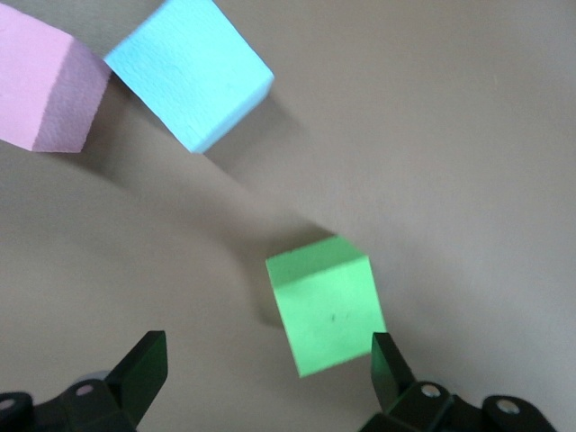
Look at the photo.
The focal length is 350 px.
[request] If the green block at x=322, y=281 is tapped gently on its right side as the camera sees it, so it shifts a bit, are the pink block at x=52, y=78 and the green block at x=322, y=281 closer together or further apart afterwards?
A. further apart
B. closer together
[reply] B. closer together
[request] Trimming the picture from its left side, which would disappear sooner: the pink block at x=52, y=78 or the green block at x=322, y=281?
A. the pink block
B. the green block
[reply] A. the pink block
